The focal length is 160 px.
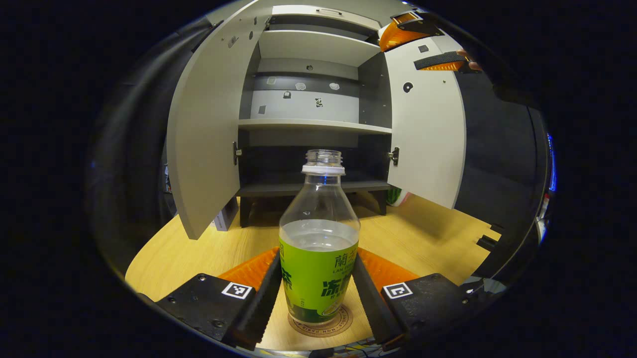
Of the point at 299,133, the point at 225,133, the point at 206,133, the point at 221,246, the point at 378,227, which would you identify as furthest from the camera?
the point at 299,133

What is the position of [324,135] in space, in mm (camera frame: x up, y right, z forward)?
(207, 25, 605)

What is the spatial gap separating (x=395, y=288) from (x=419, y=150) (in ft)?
1.208

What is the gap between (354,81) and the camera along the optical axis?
1.954 feet

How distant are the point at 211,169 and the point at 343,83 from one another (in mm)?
675

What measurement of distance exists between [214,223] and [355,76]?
87.3 cm

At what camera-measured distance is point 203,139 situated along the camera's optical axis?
0.167m

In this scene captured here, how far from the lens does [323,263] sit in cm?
9.0

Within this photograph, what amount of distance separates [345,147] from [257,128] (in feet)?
1.190

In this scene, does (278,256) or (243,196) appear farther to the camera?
(243,196)

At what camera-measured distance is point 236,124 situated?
309mm

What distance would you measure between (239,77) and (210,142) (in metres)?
0.211

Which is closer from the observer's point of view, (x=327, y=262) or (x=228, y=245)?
(x=327, y=262)

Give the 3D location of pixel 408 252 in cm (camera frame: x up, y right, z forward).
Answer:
(-18.7, 21.0, 29.2)

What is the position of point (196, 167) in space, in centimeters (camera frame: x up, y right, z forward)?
(2.0, -15.2, 15.6)

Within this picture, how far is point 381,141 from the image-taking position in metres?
0.482

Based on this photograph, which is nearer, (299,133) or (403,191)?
(403,191)

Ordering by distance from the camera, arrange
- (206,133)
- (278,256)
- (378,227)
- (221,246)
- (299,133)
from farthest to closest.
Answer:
(299,133), (378,227), (221,246), (206,133), (278,256)

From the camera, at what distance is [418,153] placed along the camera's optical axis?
33.0 centimetres

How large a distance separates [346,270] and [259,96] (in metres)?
0.668

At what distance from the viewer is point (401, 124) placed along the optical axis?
14.98 inches

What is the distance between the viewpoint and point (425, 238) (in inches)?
13.05

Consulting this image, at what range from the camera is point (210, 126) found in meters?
0.183
